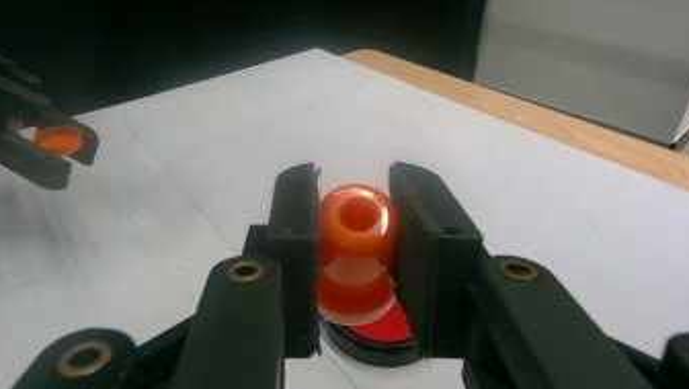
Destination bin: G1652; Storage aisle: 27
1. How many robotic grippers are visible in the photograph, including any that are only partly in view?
Two grippers.
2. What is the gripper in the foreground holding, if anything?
The gripper in the foreground is holding a glossy orange object with a rounded top that has a hollow in its centre.
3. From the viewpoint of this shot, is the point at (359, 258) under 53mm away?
Nope
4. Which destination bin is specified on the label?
The label specifies destination bin G1652.
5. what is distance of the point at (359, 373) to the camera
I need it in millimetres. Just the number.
231
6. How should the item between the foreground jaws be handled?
It should be gripped gently but securely by its sides and kept upright, as its smooth surface may slip.
